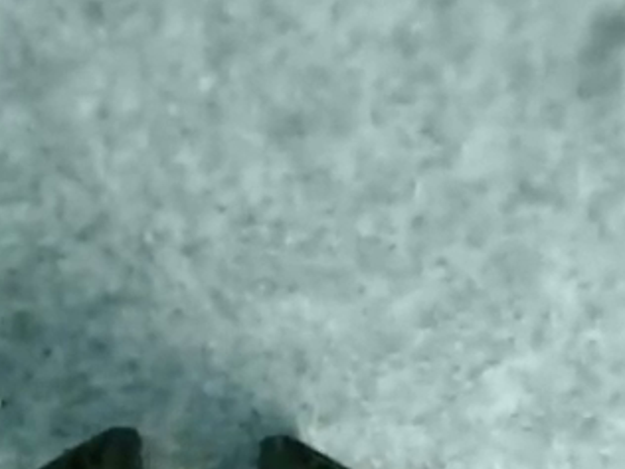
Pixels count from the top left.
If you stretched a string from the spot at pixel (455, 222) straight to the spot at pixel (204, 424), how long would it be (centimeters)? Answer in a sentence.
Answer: Measured point to point, the spot at pixel (455, 222) and the spot at pixel (204, 424) are 4.1 centimetres apart.
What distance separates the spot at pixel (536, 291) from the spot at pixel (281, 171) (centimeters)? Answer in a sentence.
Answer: The straight-line distance between the spot at pixel (536, 291) and the spot at pixel (281, 171) is 3.6 centimetres.
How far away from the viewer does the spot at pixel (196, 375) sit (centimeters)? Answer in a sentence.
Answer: Along the camera's viewing axis, the spot at pixel (196, 375) is 11.3 centimetres out.
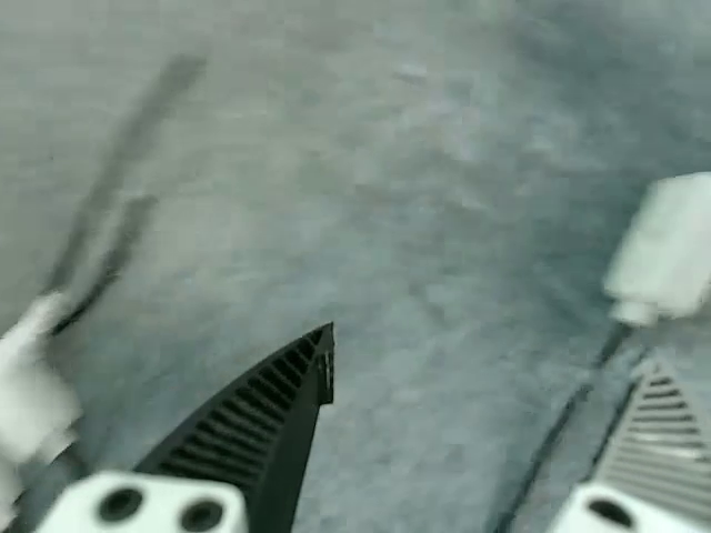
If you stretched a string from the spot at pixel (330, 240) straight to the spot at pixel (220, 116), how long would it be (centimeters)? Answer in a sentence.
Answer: Measured point to point, the spot at pixel (330, 240) and the spot at pixel (220, 116) are 8.3 centimetres apart.
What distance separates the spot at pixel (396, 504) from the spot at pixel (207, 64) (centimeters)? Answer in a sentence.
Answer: The straight-line distance between the spot at pixel (396, 504) and the spot at pixel (207, 64) is 22.4 centimetres.
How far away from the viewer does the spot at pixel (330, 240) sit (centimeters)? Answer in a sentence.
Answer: Along the camera's viewing axis, the spot at pixel (330, 240) is 22.8 centimetres out.
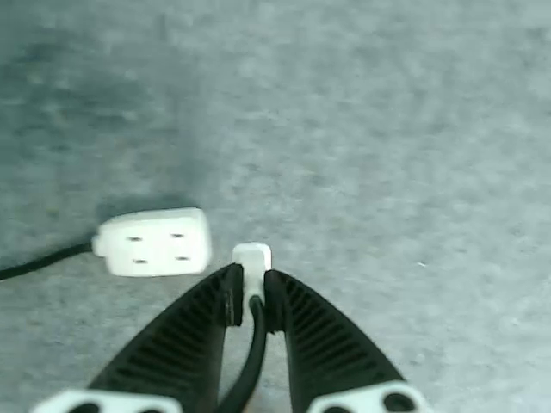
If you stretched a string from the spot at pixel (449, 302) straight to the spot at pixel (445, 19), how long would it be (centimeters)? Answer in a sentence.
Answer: Measured point to point, the spot at pixel (449, 302) and the spot at pixel (445, 19) are 15.0 centimetres apart.
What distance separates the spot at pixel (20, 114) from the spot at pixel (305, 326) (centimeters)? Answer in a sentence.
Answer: The straight-line distance between the spot at pixel (20, 114) and the spot at pixel (305, 326) is 18.6 centimetres.
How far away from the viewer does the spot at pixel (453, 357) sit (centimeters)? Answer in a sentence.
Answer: Along the camera's viewing axis, the spot at pixel (453, 357) is 22.9 centimetres out.
